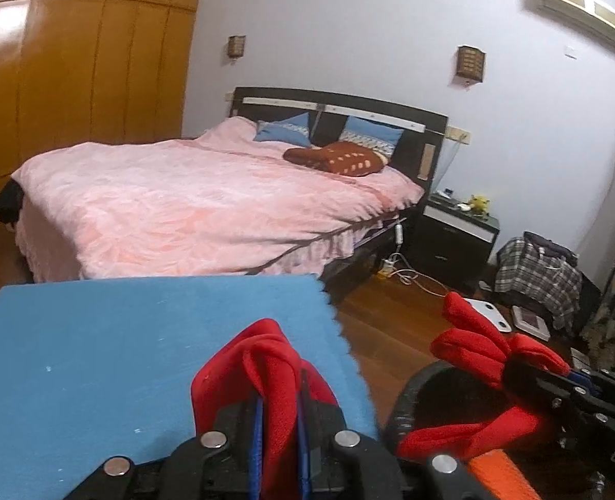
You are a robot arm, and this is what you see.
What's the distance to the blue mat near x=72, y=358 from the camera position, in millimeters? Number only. 287
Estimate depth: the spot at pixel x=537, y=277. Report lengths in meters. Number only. 1.581
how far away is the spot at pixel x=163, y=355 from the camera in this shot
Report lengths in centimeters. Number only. 33.3
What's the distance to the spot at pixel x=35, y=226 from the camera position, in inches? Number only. 34.7
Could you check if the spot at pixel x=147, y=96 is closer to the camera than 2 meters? no
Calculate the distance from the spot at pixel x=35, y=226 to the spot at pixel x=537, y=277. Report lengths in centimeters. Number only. 258.3
